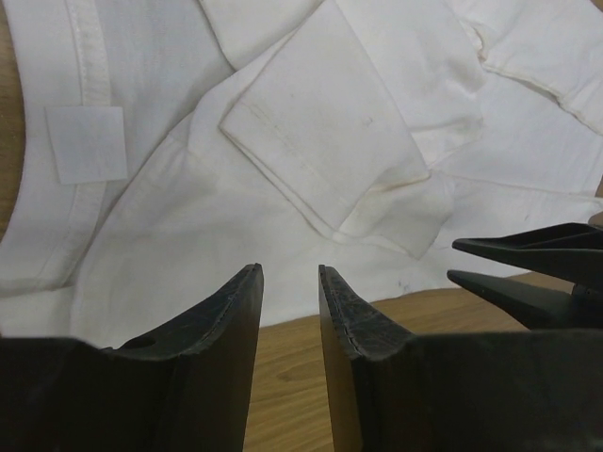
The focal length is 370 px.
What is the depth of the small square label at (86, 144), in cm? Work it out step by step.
Actual size ≈ 3.0 cm
Endpoints: (83, 106), (90, 182)
Apparent size = √((90 − 83)² + (182 − 106)²) = 76 px
Distance from the camera = focal length × actual size / apparent size = 370 × 3.0 / 76 = 14.6 cm
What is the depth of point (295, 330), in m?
0.259
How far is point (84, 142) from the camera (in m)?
0.147
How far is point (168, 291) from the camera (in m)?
0.187
